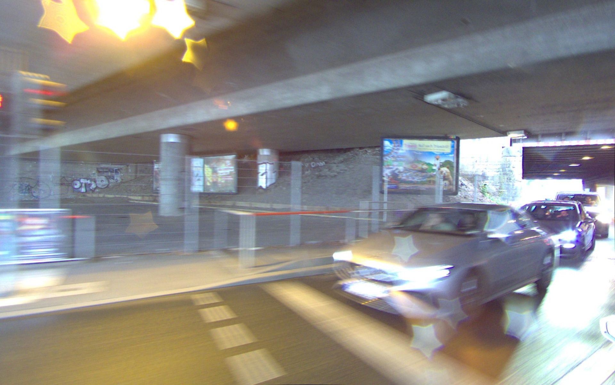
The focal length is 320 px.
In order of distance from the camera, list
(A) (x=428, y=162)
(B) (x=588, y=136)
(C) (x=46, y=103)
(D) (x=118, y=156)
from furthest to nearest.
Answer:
(D) (x=118, y=156), (B) (x=588, y=136), (A) (x=428, y=162), (C) (x=46, y=103)

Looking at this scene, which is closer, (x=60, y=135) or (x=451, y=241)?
(x=451, y=241)

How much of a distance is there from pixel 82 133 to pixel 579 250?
25.6 meters

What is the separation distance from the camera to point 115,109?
640 inches

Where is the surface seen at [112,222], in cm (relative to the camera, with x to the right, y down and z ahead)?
(-825, 112, 1321)

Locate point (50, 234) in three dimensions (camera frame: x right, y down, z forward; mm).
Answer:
(-4712, 692, 5724)

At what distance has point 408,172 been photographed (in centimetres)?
1630

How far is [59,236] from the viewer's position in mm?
5836

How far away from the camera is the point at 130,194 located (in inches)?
1179

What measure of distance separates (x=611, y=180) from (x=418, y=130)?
32.5 metres

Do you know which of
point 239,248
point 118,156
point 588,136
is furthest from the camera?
point 118,156

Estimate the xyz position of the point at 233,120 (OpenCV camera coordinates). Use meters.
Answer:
(-3.27, -3.03, 13.48)

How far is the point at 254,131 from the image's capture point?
52.8 feet

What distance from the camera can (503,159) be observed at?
2048cm

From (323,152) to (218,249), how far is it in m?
20.0

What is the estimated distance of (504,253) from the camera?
14.7 ft

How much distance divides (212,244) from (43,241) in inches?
134

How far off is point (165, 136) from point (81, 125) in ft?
25.5

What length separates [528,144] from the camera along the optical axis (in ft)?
66.9

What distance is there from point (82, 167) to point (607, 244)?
44847 millimetres

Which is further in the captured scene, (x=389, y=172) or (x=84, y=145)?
(x=84, y=145)

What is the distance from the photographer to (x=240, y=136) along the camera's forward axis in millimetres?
17801

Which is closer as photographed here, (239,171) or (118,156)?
(239,171)
